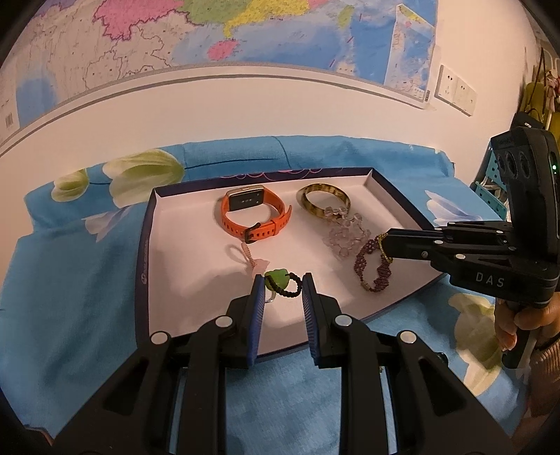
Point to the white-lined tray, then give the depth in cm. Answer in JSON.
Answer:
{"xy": [189, 245], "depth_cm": 18.9}

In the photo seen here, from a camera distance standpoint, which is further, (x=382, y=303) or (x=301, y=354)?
(x=382, y=303)

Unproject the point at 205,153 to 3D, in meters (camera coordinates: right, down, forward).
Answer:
(-0.103, -0.098, 0.270)

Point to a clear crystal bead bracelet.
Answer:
(344, 236)

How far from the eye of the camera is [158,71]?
18.4 centimetres

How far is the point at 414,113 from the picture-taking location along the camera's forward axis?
13.93 inches

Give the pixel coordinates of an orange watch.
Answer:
[252,218]

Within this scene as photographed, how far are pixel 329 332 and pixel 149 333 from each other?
4.60 inches

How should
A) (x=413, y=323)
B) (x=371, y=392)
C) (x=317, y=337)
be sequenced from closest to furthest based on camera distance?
(x=371, y=392) < (x=317, y=337) < (x=413, y=323)

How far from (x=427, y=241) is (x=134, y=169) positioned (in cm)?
33.9

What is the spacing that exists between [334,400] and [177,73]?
36.4 cm

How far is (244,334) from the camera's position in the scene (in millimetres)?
74

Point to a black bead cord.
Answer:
(278, 279)

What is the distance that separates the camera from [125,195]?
0.811 feet

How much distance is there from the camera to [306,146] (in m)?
0.314

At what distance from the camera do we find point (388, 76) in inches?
11.14

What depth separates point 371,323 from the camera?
15.3 centimetres

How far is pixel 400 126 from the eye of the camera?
1.207ft

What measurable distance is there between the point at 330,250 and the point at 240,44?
27.3 centimetres

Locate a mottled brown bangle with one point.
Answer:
(323,201)

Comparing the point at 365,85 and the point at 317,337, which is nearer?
the point at 317,337

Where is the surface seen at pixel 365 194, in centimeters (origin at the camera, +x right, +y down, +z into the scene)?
(12.0, -4.4, 28.9)
